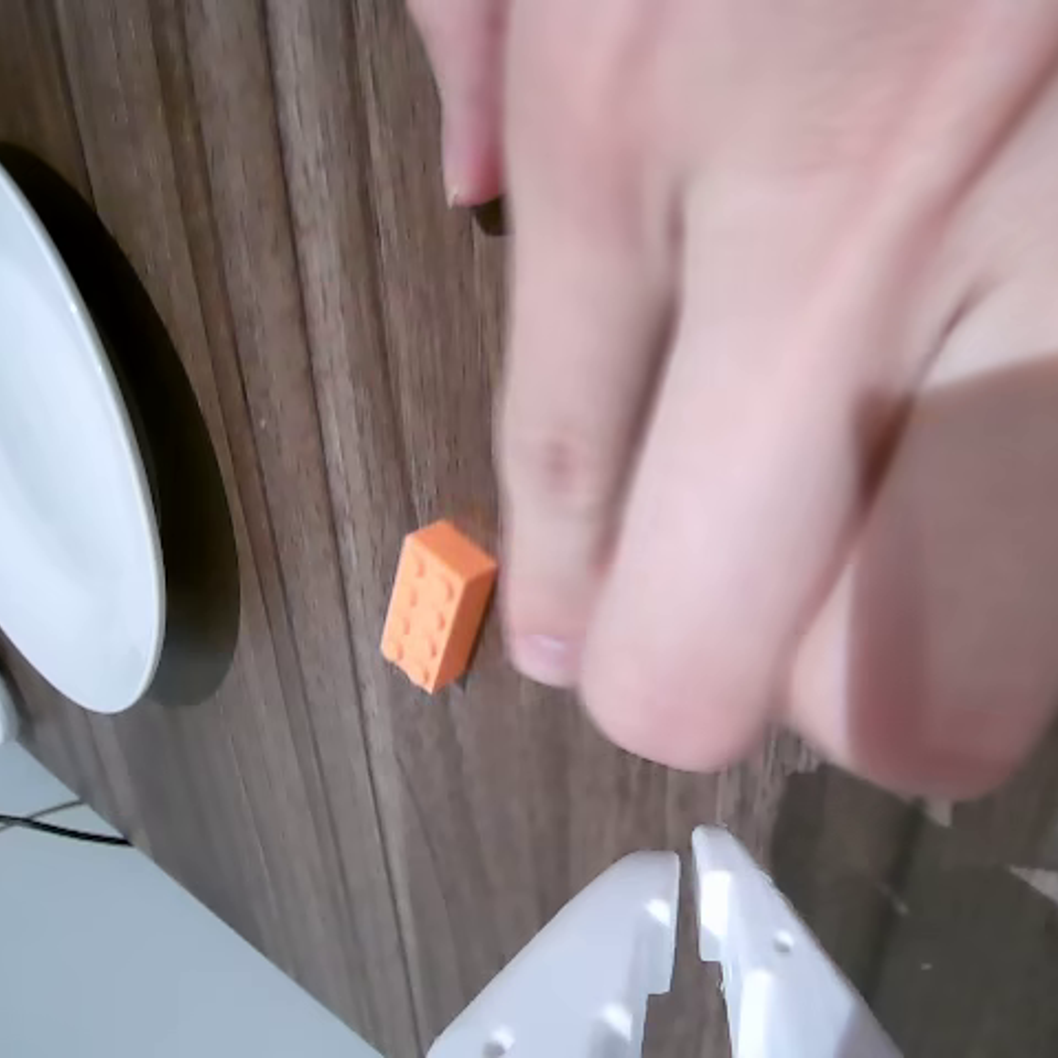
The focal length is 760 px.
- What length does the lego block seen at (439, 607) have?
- about 3.5 cm
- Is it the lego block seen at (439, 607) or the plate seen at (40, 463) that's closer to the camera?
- the lego block
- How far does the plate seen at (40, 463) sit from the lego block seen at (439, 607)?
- about 20.3 cm
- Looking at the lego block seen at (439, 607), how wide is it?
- about 2.0 cm
